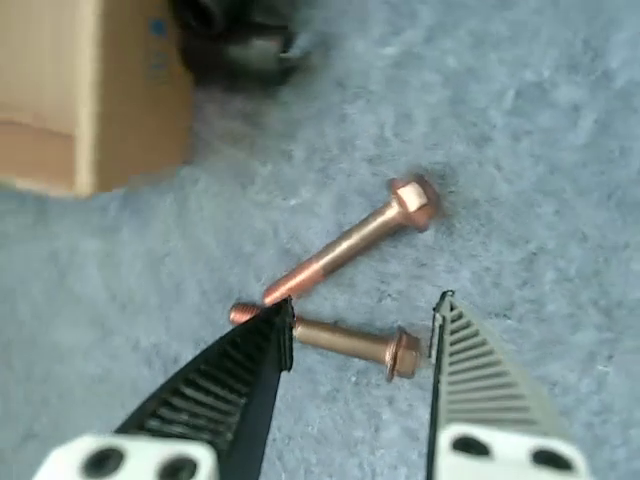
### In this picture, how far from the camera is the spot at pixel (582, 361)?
0.160 metres

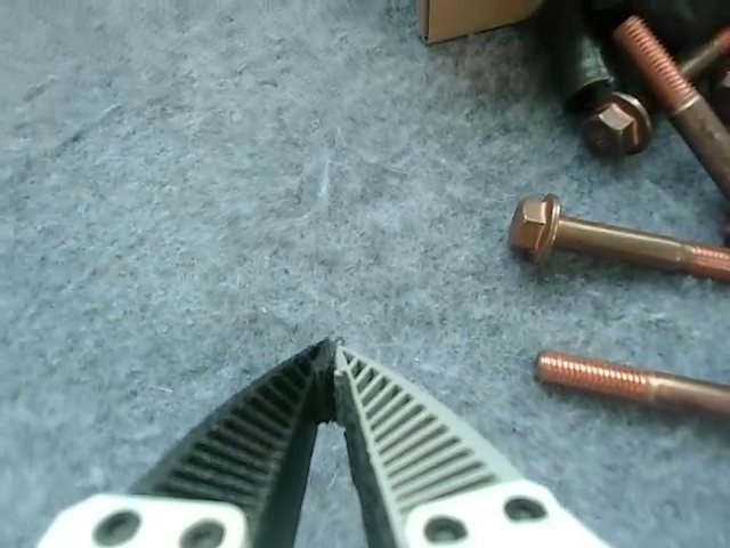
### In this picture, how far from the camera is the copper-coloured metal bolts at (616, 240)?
0.149 metres

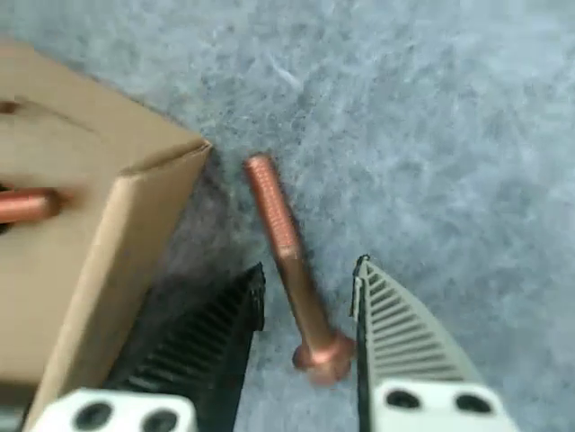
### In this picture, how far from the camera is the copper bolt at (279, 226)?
0.143 metres

